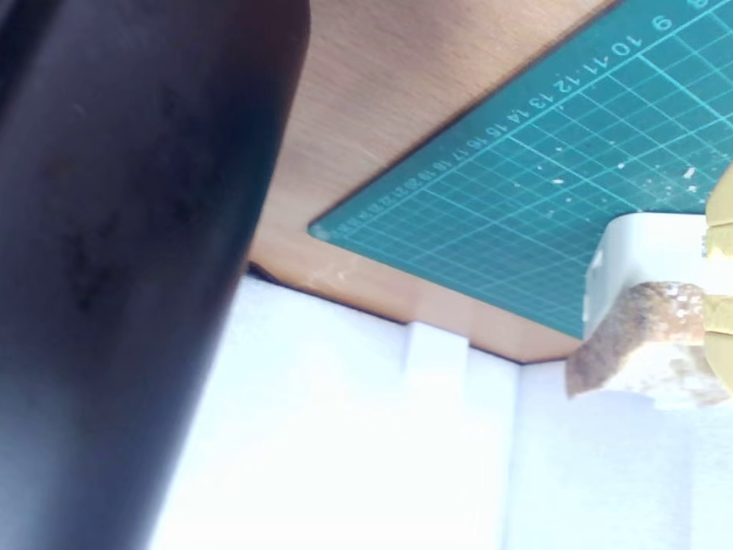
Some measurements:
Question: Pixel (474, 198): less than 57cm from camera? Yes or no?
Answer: yes

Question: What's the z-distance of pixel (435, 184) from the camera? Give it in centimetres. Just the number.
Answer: 34.7

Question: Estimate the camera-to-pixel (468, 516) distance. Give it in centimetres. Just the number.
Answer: 60.9

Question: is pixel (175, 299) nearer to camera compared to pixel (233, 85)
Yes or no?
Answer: yes

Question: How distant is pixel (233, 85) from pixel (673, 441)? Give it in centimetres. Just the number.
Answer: 52.2

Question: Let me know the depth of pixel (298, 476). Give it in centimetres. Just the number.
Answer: 52.1

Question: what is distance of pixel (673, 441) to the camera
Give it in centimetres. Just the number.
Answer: 50.6

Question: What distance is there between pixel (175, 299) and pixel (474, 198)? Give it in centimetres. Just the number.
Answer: 26.2

